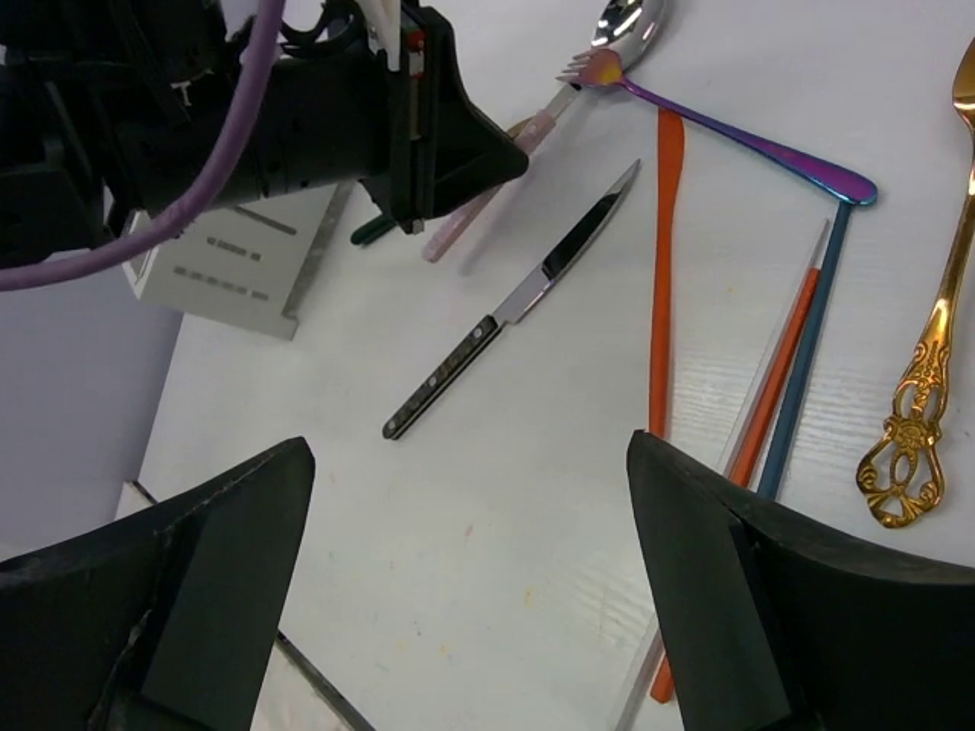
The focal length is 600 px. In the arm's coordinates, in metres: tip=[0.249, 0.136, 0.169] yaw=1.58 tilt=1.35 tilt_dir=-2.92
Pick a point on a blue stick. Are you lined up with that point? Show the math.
Blue stick: at (773, 471)
Spot straight below the gripper: (723, 512)
Offset right in the image ≈ 0.024 m
Offset up in the image ≈ 0.013 m
Image right, in the arm's axes = (cos(yaw), sin(yaw)) = (cos(1.58), sin(1.58)) = (-0.009, 1.000)
Image up, in the arm's axes = (-sin(yaw), cos(yaw)) = (-1.000, -0.009)
Move = offset right × image right + offset up × image up = 0.024 × (-0.009, 1.000) + 0.013 × (-1.000, -0.009) = (-0.013, 0.024) m
Goal = tip + move = (0.249, 0.136) + (-0.013, 0.024) = (0.236, 0.160) m
Length of the move = √((-0.013)² + 0.024²) = 0.027 m
Lined up (within 0.02 m)? 0.027 ≥ 0.02, so no
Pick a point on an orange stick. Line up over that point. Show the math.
Orange stick: at (661, 692)
Spot straight below the gripper: (723, 512)
Offset right in the image ≈ -0.037 m
Offset up in the image ≈ -0.068 m
Image right, in the arm's axes = (cos(yaw), sin(yaw)) = (cos(1.58), sin(1.58)) = (-0.009, 1.000)
Image up, in the arm's axes = (-sin(yaw), cos(yaw)) = (-1.000, -0.009)
Move = offset right × image right + offset up × image up = -0.037 × (-0.009, 1.000) + (-0.068) × (-1.000, -0.009) = (0.068, -0.036) m
Goal = tip + move = (0.249, 0.136) + (0.068, -0.036) = (0.317, 0.100) m
Length of the move = √(0.068² + (-0.036)²) = 0.077 m
Lined up to begin with (within 0.02 m)? 0.077 ≥ 0.02, so no
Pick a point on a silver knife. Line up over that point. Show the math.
Silver knife: at (543, 277)
Spot straight below the gripper: (723, 512)
Offset right in the image ≈ -0.078 m
Offset up in the image ≈ 0.139 m
Image right, in the arm's axes = (cos(yaw), sin(yaw)) = (cos(1.58), sin(1.58)) = (-0.009, 1.000)
Image up, in the arm's axes = (-sin(yaw), cos(yaw)) = (-1.000, -0.009)
Move = offset right × image right + offset up × image up = -0.078 × (-0.009, 1.000) + 0.139 × (-1.000, -0.009) = (-0.138, -0.079) m
Goal = tip + move = (0.249, 0.136) + (-0.138, -0.079) = (0.111, 0.057) m
Length of the move = √((-0.138)² + (-0.079)²) = 0.159 m
Lined up to begin with (within 0.02 m)? 0.159 ≥ 0.02, so no
